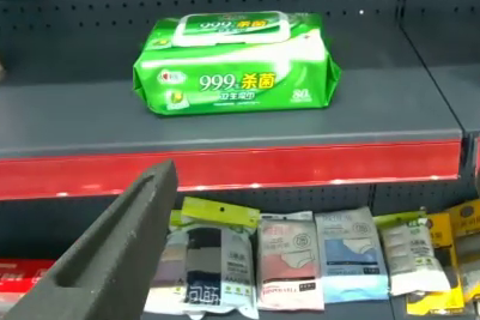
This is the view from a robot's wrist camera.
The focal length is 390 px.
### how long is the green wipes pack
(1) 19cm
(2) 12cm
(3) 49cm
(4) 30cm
(1) 19cm

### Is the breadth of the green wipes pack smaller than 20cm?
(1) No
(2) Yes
(2) Yes

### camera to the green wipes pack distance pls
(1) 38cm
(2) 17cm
(1) 38cm

